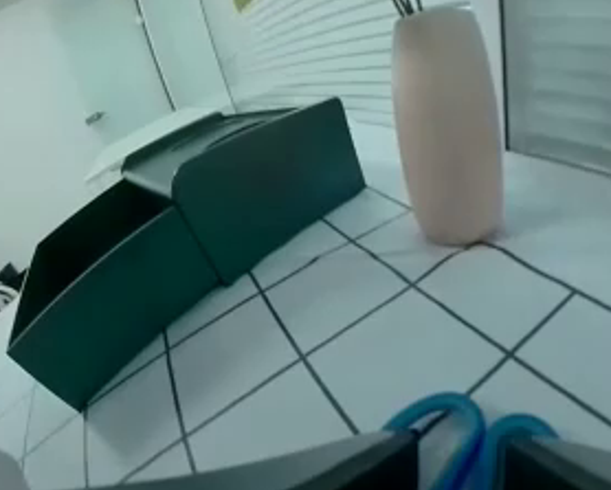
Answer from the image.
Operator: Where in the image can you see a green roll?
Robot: I don't see a green roll.
Operator: Any container in view?
Robot: yes
Operator: I need to know: is the spot at pixel (337,163) nearer the camera than the spot at pixel (256,128) is?
Robot: no
Operator: How far does the camera sit from the pale vase?
Robot: ~14.8 centimetres
Operator: Estimate the camera's range to the spot at pixel (508,330).
Robot: ~12.6 centimetres
